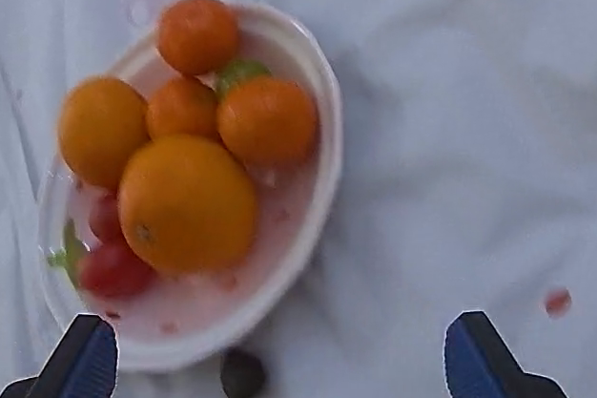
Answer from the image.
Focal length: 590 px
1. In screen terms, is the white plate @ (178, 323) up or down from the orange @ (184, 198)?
Down.
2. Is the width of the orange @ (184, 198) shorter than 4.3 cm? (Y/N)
N.
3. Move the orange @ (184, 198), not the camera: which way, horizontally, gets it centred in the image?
Right.
